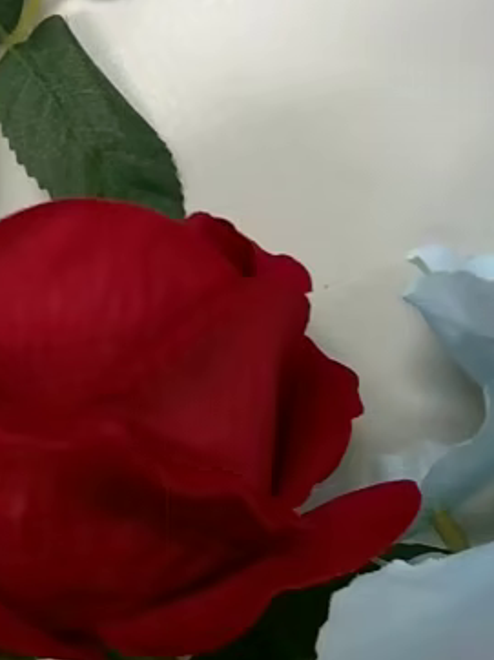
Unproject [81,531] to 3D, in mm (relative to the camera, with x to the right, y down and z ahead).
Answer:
(-21, 26, 88)

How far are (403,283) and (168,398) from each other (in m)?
0.080

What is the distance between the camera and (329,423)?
113mm

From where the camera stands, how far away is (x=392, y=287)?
155 millimetres

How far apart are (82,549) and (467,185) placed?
11.2 cm

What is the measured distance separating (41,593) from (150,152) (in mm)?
103

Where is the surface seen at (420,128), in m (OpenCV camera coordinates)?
(0.037, -0.043, 0.159)

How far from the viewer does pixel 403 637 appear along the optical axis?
0.082m

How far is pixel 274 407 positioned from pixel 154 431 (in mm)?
24

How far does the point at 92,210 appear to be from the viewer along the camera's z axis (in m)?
0.086

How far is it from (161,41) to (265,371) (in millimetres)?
101

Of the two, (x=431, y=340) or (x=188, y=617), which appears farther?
(x=431, y=340)

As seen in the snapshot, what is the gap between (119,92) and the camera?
0.551 feet

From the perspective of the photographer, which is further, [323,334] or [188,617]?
[323,334]

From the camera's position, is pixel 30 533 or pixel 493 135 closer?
pixel 30 533

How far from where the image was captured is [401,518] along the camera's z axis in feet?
0.326

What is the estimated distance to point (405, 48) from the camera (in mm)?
162

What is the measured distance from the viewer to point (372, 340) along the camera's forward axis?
0.504 feet

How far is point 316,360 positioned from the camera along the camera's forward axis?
12.5 cm

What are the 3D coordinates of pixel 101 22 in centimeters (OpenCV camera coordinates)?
(-3.4, -7.1, 17.1)

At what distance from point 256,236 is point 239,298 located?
0.216 feet
